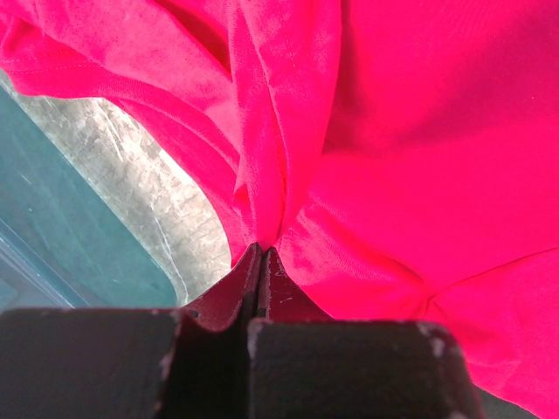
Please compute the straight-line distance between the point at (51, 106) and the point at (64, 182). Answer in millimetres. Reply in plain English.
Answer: The real-world distance between the point at (51, 106) and the point at (64, 182) is approximately 65 mm.
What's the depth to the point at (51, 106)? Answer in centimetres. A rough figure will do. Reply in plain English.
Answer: The point at (51, 106) lies at roughly 24 cm from the camera.
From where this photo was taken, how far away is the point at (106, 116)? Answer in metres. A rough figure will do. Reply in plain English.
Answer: The depth of the point at (106, 116) is 0.22 m.
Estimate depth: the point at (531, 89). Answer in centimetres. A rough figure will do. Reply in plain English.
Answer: Along the camera's viewing axis, the point at (531, 89) is 13 cm out.
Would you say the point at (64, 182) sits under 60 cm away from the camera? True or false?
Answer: true
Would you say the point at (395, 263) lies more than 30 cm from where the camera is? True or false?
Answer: false
